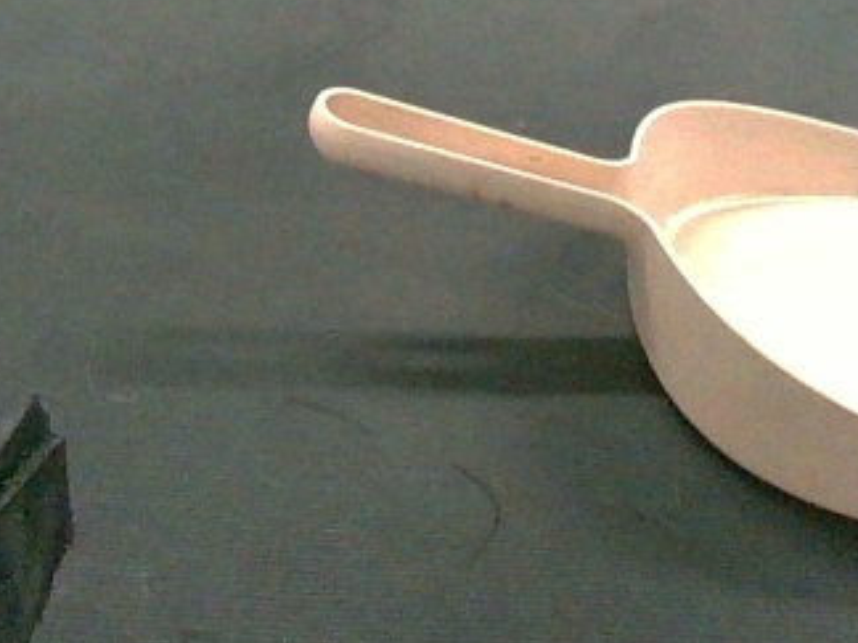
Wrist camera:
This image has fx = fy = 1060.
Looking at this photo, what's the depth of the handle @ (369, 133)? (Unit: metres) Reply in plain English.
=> The handle @ (369, 133) is at a depth of 0.374 metres.
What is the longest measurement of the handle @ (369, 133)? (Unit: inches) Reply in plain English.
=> The maximum extent of the handle @ (369, 133) is roughly 4.7 inches.
